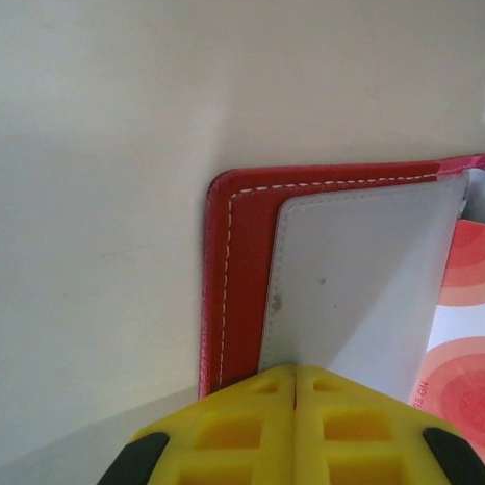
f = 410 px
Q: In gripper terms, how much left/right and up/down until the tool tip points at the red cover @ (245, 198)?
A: left 0.9 cm, up 4.8 cm
